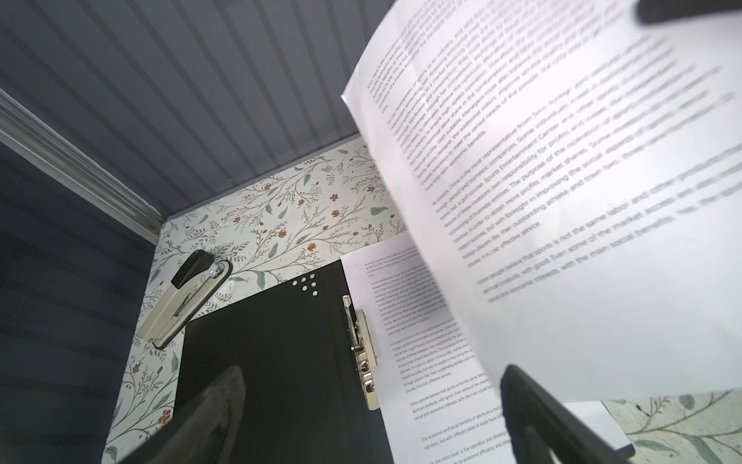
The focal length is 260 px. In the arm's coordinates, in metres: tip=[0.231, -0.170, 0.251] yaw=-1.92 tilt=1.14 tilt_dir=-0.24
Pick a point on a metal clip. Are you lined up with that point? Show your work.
Metal clip: at (361, 347)
Spot straight below the gripper: (421, 426)
Error right in the image ≈ -0.066 m
Error up in the image ≈ 0.080 m
Image right, in the arm's axes = (cos(yaw), sin(yaw)) = (cos(-1.92), sin(-1.92)) = (-0.342, -0.940)
Image up, in the arm's axes = (-sin(yaw), cos(yaw)) = (0.940, -0.342)
Move = error right · image right + error up · image up = -0.066 · (-0.342, -0.940) + 0.080 · (0.940, -0.342) = (0.098, 0.035) m
Target = tip + move = (0.231, -0.170) + (0.098, 0.035) = (0.329, -0.135) m
Length of the move = √(0.098² + 0.035²) = 0.104 m
Lined up (within 0.02 m)? 0.104 ≥ 0.02, so no
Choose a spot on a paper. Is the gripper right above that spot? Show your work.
Paper: at (550, 123)
Spot straight below the gripper: (421, 426)
Error right in the image ≈ 0.107 m
Error up in the image ≈ 0.118 m
Image right, in the arm's axes = (cos(yaw), sin(yaw)) = (cos(-1.92), sin(-1.92)) = (-0.342, -0.940)
Image up, in the arm's axes = (-sin(yaw), cos(yaw)) = (0.940, -0.342)
Move = error right · image right + error up · image up = 0.107 · (-0.342, -0.940) + 0.118 · (0.940, -0.342) = (0.074, -0.141) m
Target = tip + move = (0.231, -0.170) + (0.074, -0.141) = (0.305, -0.311) m
Length of the move = √(0.074² + (-0.141)²) = 0.159 m
Lined up (within 0.02 m)? 0.159 ≥ 0.02, so no
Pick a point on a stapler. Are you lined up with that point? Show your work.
Stapler: at (199, 277)
Spot straight below the gripper: (421, 426)
Error right in the image ≈ -0.336 m
Error up in the image ≈ 0.195 m
Image right, in the arm's axes = (cos(yaw), sin(yaw)) = (cos(-1.92), sin(-1.92)) = (-0.342, -0.940)
Image up, in the arm's axes = (-sin(yaw), cos(yaw)) = (0.940, -0.342)
Move = error right · image right + error up · image up = -0.336 · (-0.342, -0.940) + 0.195 · (0.940, -0.342) = (0.298, 0.249) m
Target = tip + move = (0.231, -0.170) + (0.298, 0.249) = (0.529, 0.079) m
Length of the move = √(0.298² + 0.249²) = 0.388 m
Lined up (within 0.02 m)? 0.388 ≥ 0.02, so no
